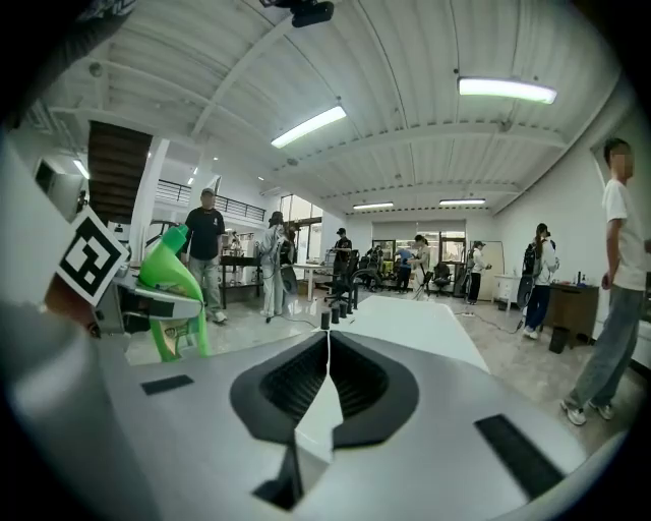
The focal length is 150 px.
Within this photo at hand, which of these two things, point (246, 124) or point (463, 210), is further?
point (463, 210)

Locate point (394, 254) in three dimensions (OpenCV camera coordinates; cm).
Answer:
(221.5, -3.8, 482.9)

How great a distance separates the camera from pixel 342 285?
3088mm

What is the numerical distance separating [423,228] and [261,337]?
5.241m

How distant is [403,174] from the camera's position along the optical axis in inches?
120.95

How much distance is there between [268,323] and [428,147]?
3.862 m

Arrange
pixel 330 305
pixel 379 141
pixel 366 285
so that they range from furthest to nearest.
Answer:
pixel 366 285 > pixel 330 305 > pixel 379 141

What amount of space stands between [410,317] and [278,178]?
3.882m

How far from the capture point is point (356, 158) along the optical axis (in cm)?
274.4

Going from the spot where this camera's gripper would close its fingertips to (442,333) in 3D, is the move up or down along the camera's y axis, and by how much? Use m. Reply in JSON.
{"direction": "down", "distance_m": 0.374}

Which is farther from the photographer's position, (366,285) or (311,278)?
(366,285)

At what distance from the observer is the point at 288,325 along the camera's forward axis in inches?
79.02

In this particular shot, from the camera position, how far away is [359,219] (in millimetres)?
5393

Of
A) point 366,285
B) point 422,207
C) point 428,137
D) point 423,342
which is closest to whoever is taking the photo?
point 423,342

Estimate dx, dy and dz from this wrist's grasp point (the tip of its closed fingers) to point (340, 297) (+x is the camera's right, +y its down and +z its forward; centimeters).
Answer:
(29.2, 83.7, 310.8)

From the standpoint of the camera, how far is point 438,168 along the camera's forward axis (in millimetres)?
2563

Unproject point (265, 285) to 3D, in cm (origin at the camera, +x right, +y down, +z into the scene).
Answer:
(-90.6, 43.7, 217.8)

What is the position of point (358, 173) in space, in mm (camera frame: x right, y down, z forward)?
(733, -1915, 3281)

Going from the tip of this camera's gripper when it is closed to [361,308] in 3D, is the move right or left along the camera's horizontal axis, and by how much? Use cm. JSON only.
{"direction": "right", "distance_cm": 27.3}

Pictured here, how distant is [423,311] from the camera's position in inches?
42.17

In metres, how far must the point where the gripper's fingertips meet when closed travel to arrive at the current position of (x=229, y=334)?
1.976

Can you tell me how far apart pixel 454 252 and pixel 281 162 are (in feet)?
18.451

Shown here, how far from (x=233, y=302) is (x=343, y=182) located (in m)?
3.754

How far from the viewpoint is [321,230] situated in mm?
5251

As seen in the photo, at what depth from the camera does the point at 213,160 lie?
2.123 m

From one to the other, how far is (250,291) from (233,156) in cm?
282.1

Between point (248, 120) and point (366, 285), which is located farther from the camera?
point (366, 285)
